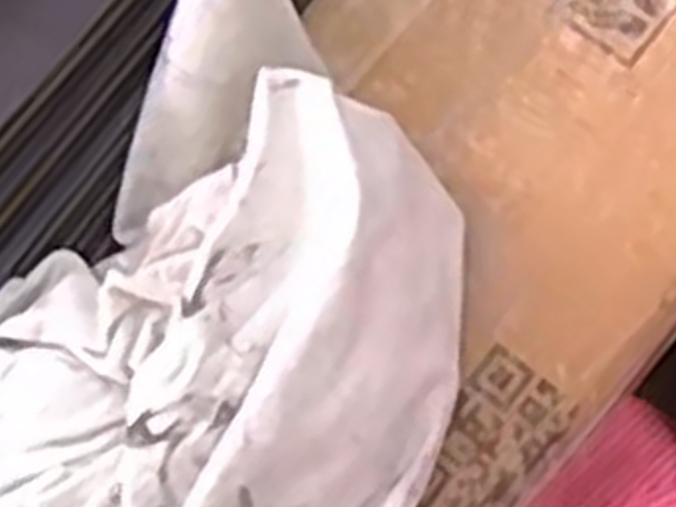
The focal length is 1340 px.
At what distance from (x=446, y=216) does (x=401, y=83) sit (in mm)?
57

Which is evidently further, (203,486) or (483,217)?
(483,217)

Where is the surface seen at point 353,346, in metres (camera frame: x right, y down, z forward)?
(0.004, 0.024, 0.342)

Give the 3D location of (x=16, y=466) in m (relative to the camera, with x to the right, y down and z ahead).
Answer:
(-0.080, 0.053, 0.334)

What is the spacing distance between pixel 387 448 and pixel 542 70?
0.132m

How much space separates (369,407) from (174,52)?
10.8cm

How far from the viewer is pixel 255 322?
34.1cm

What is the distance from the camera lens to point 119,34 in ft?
1.197

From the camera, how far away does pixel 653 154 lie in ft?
1.315

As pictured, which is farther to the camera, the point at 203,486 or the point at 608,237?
the point at 608,237

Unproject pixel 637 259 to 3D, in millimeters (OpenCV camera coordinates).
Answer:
(87, 2, 392)

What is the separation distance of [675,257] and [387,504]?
0.114 meters

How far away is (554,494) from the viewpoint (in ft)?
1.547

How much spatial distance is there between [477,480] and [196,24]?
0.147 meters

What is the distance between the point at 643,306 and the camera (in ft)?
1.276

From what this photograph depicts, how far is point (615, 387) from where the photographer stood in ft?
1.259

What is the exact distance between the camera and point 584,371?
0.383m

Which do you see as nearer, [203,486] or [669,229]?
[203,486]

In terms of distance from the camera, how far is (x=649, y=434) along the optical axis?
487 mm

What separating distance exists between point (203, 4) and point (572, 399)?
0.490ft

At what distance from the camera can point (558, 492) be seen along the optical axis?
47.3 centimetres
